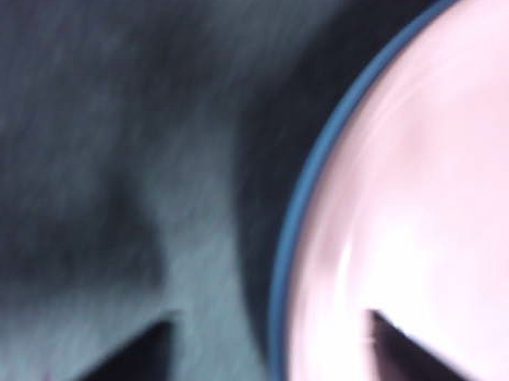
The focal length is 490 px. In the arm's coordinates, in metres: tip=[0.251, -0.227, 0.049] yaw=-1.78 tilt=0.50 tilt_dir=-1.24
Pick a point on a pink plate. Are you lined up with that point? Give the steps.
Pink plate: at (459, 217)
Spot straight below the gripper: (237, 297)
Error right in the picture: about 0.077 m
Error up in the picture: about 0.021 m
Picture right, in the arm's axes = (cos(yaw), sin(yaw)) = (cos(-1.78), sin(-1.78)) = (-0.208, -0.978)
Picture up, in the arm's axes = (-sin(yaw), cos(yaw)) = (0.978, -0.208)
Move = error right * picture right + error up * picture up = 0.077 * (-0.208, -0.978) + 0.021 * (0.978, -0.208) = (0.005, -0.080) m
Goal = tip + move = (0.251, -0.227) + (0.005, -0.080) = (0.256, -0.307) m
Distance to move = sqrt(0.005^2 + (-0.080)^2) = 0.080 m
Lined up (within 0.02 m)? 0.080 >= 0.02, so no
